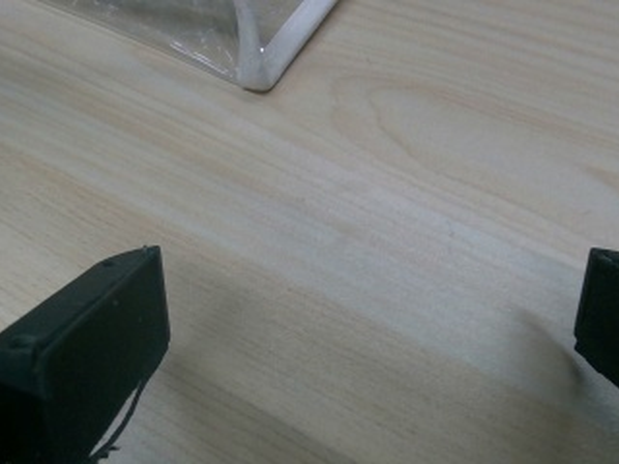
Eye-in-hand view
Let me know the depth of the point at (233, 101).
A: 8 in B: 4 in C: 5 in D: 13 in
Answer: C
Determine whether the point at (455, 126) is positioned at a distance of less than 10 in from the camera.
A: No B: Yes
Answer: B
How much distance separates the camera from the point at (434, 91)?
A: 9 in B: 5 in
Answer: B
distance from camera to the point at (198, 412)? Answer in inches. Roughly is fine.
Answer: 4 in
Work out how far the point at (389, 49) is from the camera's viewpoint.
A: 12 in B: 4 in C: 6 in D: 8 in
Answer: C
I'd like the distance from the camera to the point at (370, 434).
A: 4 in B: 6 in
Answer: A
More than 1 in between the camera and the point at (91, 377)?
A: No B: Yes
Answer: B
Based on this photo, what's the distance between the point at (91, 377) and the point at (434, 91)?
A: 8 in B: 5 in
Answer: B
